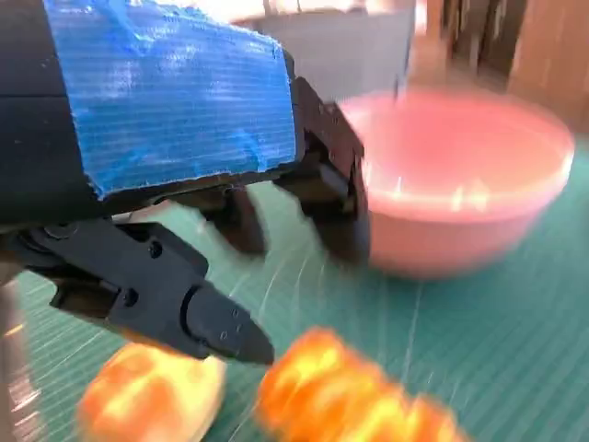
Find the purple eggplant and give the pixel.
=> I can't find the purple eggplant in this picture.
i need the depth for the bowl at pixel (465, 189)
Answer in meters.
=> 0.343 m
